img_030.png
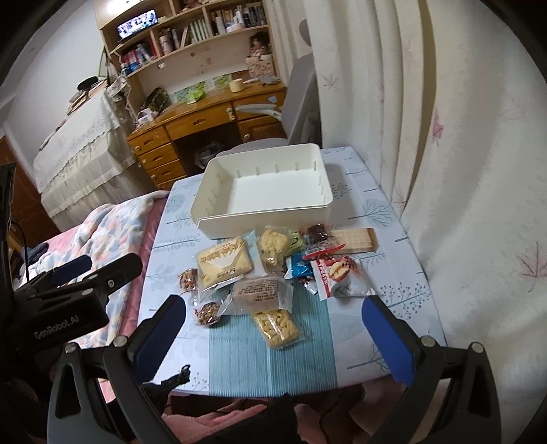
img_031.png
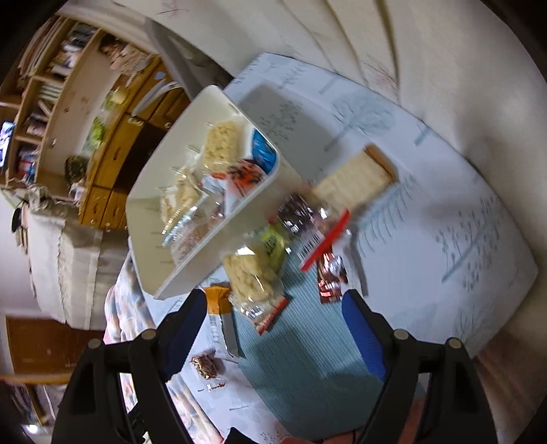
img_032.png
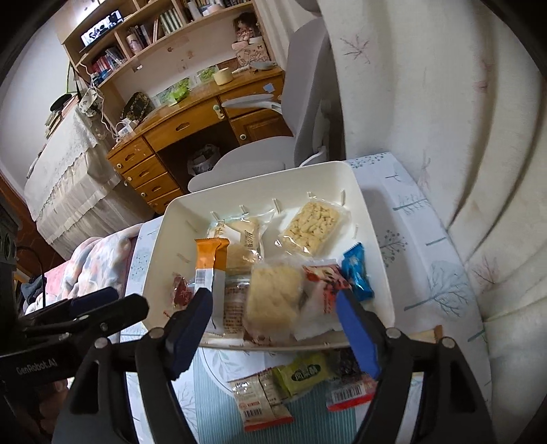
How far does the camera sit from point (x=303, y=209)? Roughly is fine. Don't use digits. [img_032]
thirteen inches
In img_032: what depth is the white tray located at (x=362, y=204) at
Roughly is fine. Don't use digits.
nine inches
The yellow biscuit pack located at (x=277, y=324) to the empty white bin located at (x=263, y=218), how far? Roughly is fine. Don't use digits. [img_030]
eight inches
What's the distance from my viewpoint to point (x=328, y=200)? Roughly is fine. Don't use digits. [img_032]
fourteen inches
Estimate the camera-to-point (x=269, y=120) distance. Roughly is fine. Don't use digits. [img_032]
thirty-nine inches
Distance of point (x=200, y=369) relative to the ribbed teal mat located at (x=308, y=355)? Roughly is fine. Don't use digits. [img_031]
eight inches
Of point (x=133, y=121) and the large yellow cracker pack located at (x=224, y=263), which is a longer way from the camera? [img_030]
point (x=133, y=121)
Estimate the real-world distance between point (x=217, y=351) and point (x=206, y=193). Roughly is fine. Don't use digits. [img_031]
ten inches
